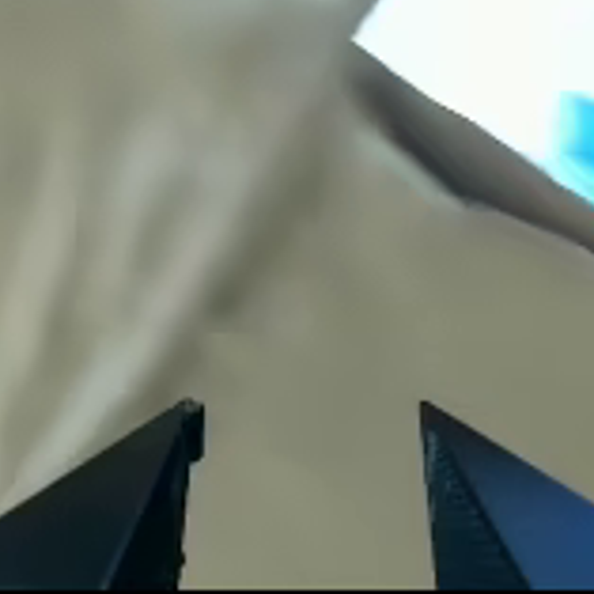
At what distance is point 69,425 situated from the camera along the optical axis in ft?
1.041

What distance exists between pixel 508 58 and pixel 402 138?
31 mm

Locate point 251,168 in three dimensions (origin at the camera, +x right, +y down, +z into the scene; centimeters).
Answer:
(-1.3, -3.6, 24.6)

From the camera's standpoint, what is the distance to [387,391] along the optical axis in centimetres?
26.4

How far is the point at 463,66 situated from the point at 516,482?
0.120 m

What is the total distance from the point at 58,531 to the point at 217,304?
6.49 inches

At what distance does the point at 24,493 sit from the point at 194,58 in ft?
0.640

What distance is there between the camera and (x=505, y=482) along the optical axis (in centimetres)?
13.0

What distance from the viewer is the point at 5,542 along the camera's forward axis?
104mm

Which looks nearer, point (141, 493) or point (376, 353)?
point (141, 493)

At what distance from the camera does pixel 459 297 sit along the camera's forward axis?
244 millimetres

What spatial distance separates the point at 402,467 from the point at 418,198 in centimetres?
8.8

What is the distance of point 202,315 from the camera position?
274 mm

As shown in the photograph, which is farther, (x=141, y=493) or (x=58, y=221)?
(x=58, y=221)

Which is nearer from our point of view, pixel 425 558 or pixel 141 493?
pixel 141 493

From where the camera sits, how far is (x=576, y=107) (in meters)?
0.213

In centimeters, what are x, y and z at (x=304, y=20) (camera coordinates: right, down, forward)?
(0.2, -7.0, 22.4)

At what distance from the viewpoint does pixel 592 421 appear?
9.83 inches

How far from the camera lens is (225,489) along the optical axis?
302mm

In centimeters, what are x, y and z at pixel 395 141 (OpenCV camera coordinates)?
(2.5, -4.0, 23.0)

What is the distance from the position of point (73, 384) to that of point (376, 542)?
0.393 ft
